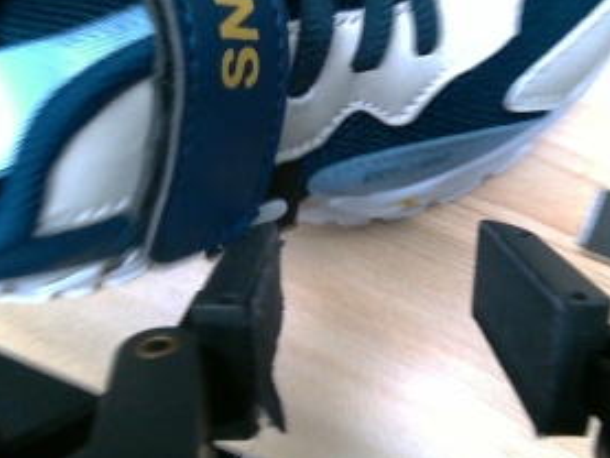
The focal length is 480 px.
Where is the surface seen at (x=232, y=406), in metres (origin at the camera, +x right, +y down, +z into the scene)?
(-0.011, 0.027, 0.074)

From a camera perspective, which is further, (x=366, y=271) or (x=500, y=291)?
(x=366, y=271)

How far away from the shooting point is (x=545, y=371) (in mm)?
73

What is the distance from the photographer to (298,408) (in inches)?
6.25

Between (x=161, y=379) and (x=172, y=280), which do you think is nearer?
(x=161, y=379)

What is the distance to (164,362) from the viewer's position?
0.065 metres

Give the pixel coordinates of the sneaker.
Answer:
[205, 93]

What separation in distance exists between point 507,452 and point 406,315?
56 mm

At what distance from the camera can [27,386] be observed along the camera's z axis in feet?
0.575

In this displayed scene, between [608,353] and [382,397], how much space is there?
0.098m

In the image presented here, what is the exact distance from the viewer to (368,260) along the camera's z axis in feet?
0.513

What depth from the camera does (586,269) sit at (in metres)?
0.151

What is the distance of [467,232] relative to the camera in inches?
6.05

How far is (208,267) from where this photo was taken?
162 millimetres

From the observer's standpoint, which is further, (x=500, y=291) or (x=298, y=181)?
(x=298, y=181)

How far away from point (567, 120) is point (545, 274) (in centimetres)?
9.9

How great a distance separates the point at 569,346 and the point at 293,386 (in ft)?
0.346

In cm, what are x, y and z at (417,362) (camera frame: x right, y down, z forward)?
(3.7, 4.4, 15.5)
